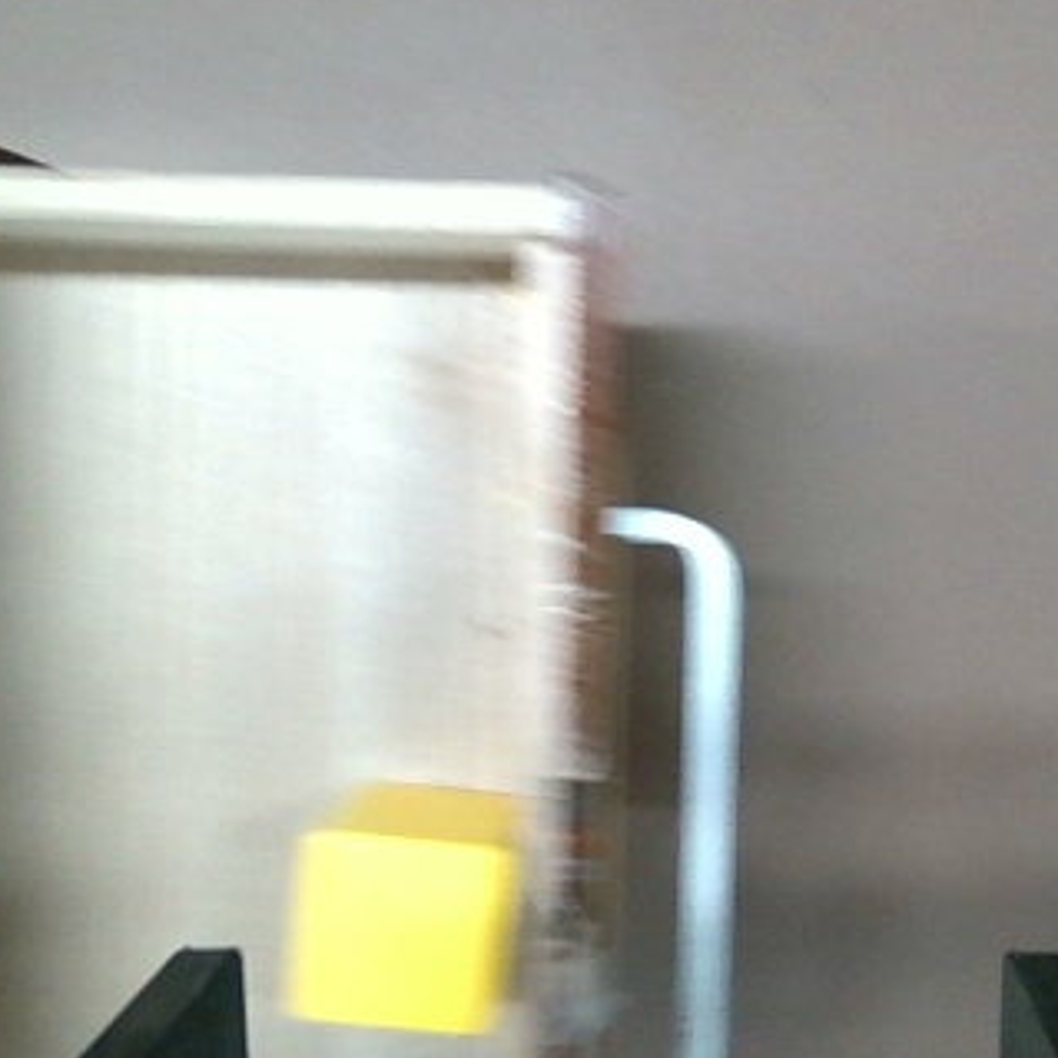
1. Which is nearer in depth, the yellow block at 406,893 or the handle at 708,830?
Looks like the yellow block.
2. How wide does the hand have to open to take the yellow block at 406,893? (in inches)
Maybe 2.1in.
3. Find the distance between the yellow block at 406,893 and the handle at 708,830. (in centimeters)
About 18.0cm.
